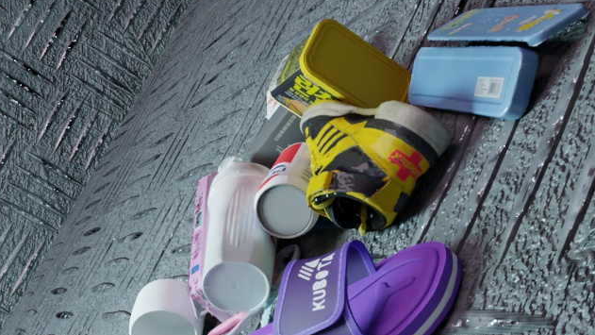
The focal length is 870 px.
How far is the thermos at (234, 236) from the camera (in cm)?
98.8
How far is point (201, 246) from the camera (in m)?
1.051
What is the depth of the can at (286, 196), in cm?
95.6
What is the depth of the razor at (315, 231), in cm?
97.3
